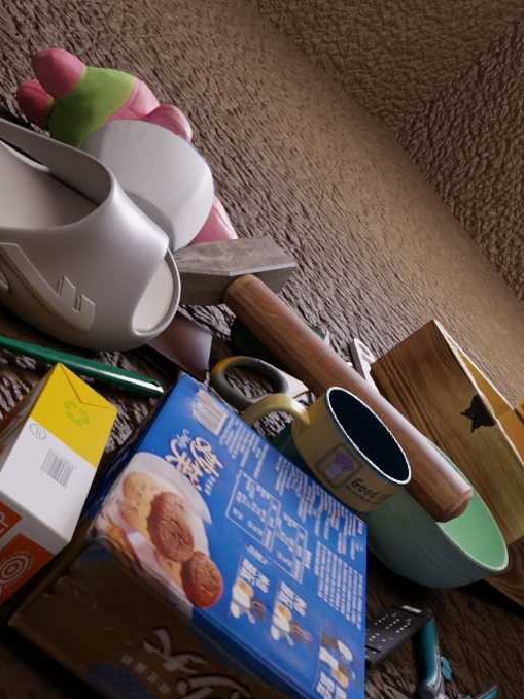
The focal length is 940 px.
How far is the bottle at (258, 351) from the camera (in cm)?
90.3
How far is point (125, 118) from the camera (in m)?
0.77
